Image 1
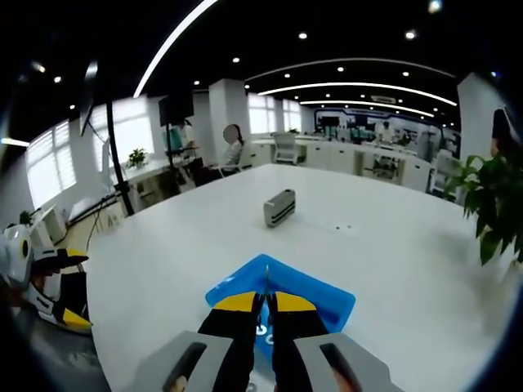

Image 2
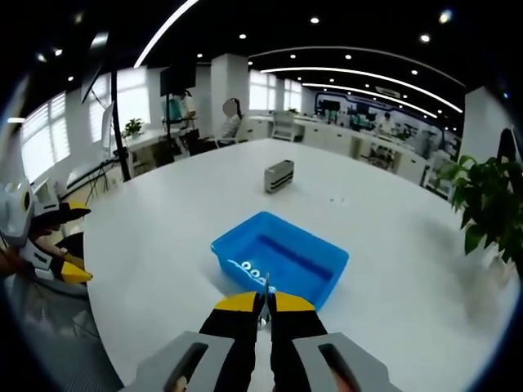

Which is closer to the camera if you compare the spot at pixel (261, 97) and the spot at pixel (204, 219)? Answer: The spot at pixel (204, 219)
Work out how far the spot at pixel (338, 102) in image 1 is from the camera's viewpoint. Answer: About 4.83m
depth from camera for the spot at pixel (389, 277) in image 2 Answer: About 0.24m
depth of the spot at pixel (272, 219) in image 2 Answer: About 0.30m
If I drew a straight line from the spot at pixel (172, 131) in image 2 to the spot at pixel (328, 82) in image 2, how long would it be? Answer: About 5.52m
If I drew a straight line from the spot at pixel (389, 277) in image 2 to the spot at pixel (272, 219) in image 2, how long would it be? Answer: About 0.25m
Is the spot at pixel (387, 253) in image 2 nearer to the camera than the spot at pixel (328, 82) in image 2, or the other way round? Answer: The spot at pixel (387, 253) in image 2
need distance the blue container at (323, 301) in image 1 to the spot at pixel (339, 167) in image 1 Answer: About 2.52m
